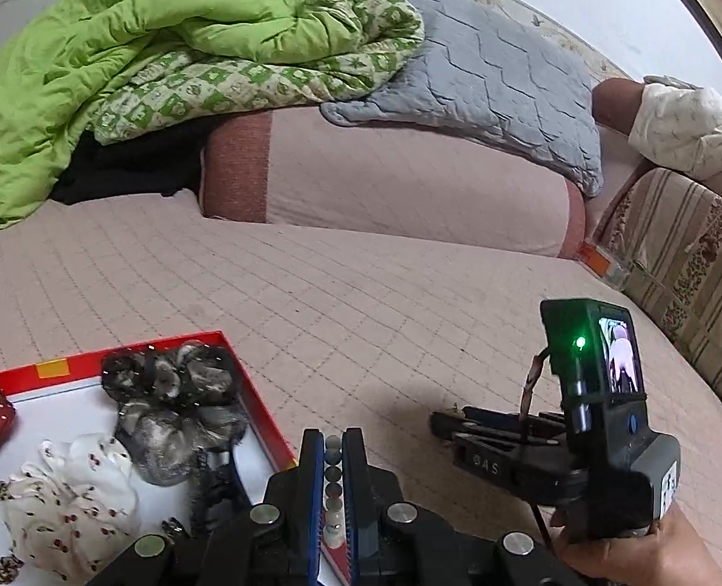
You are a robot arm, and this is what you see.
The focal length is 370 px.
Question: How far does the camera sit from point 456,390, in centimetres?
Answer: 31.8cm.

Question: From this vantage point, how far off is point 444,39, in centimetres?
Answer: 55.4cm.

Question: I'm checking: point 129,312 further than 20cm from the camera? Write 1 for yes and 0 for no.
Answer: 1

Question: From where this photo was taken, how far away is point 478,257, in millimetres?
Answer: 603mm.

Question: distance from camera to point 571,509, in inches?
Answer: 5.5in.

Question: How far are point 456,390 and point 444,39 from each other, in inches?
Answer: 23.8in.

